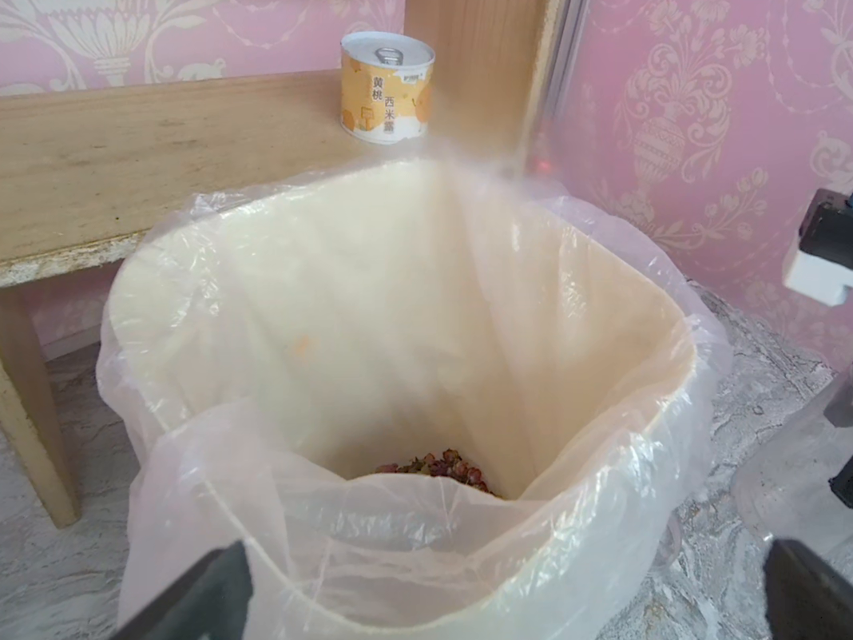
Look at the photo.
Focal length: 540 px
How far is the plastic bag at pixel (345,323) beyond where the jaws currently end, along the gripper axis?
8.9 in.
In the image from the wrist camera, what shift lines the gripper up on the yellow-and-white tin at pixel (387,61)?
Left: 3.6 in, then up: 1.2 in.
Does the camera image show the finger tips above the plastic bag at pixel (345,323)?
No.
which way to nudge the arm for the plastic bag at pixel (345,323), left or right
Left.
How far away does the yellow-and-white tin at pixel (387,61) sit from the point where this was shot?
16.3 in.
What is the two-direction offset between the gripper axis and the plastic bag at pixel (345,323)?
Left: 4.0 in, then down: 3.8 in.
